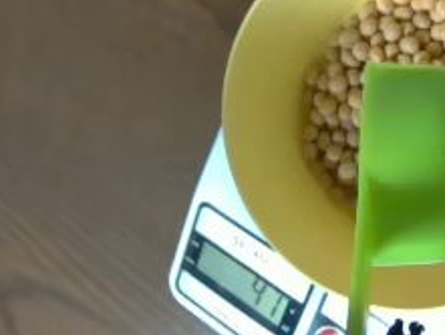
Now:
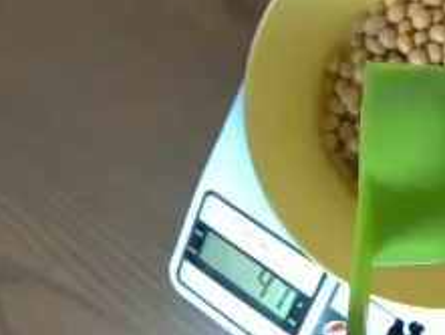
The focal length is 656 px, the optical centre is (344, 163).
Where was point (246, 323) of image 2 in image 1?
[243, 331]
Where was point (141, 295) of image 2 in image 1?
[144, 306]
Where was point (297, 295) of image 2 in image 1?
[289, 302]
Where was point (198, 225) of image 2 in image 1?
[194, 235]
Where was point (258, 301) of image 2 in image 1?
[253, 309]
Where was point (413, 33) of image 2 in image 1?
[385, 45]
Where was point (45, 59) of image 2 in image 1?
[50, 80]
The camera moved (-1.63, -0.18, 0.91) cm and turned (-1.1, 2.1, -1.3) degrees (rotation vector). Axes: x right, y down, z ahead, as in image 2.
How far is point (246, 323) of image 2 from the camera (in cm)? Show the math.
In image 1: (243, 331)
Lens distortion: small
Without the rotation = (243, 331) rotated by (1.1, -2.1, 1.3) degrees = (215, 316)
Parallax in x = 215 − 246 = -31 px
Pixels from centre = 215 − 344 = -129 px
Depth = (focal length × move right − pixels from centre × move ahead) ÷ parallax = (656 × (-1.63) − (-129) × 0.91) ÷ (-31) = (-1069.28 − (-117.39)) ÷ (-31) = -951.89 ÷ (-31) = 30.7 cm
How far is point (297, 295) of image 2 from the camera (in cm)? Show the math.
In image 1: (289, 302)
Lens distortion: small
Without the rotation = (289, 302) rotated by (1.1, -2.1, 1.3) degrees = (262, 288)
Parallax in x = 262 − 297 = -35 px
Pixels from centre = 262 − 344 = -82 px
Depth = (focal length × move right − pixels from centre × move ahead) ÷ parallax = (656 × (-1.63) − (-82) × 0.91) ÷ (-35) = (-1069.28 − (-74.62)) ÷ (-35) = -994.66 ÷ (-35) = 28.4 cm
